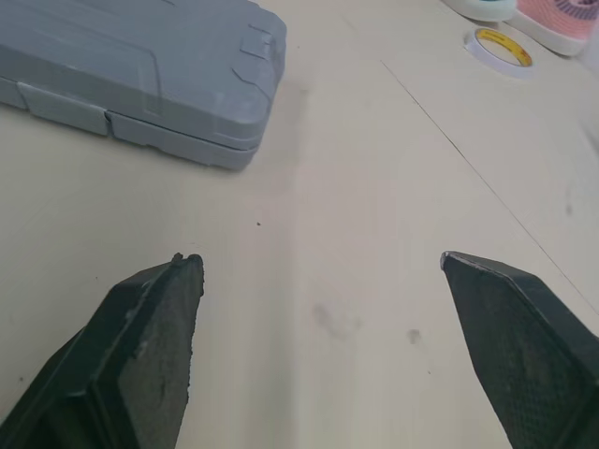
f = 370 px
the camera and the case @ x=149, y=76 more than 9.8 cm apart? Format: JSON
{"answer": true}
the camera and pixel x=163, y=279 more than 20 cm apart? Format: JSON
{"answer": false}
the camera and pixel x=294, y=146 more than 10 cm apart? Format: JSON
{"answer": true}
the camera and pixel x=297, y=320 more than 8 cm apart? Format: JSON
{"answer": true}
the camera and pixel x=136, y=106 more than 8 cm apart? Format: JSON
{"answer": true}
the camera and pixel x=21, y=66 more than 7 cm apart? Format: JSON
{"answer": true}
